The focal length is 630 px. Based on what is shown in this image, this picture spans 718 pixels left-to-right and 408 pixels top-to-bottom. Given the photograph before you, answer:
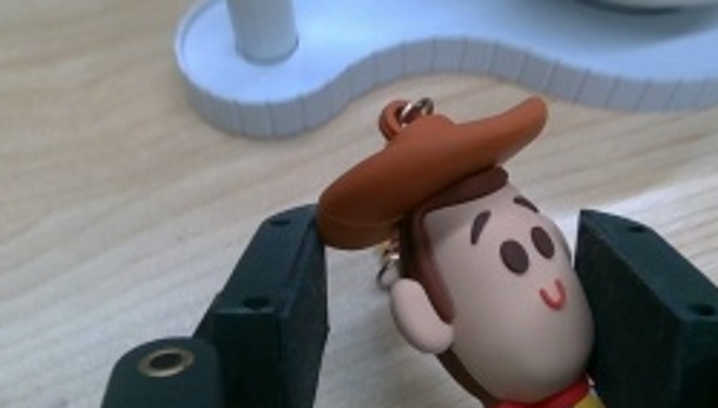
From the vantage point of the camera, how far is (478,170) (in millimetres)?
110

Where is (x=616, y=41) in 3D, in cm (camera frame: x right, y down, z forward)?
(10.2, -6.4, 24.3)

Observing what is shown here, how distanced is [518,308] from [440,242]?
0.018 m

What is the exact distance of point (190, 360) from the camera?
7.3cm

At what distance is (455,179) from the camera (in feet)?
0.354

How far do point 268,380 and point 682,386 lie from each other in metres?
0.052

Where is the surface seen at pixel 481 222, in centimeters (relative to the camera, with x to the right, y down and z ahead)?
(2.1, 0.3, 10.5)

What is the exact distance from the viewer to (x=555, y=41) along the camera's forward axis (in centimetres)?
24.3

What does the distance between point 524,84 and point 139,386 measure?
21.3 cm

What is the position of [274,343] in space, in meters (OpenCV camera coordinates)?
(-0.011, 0.018, 0.079)

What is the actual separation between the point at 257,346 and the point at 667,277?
5.6 centimetres

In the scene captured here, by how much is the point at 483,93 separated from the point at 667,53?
7.3 centimetres

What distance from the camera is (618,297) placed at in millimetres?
89

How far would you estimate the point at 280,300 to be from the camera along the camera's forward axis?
0.081 metres

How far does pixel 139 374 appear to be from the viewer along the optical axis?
2.80 inches

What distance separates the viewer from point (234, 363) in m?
0.079

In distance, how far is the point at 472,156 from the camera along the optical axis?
10.3 centimetres

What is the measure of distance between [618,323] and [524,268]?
1.7 centimetres
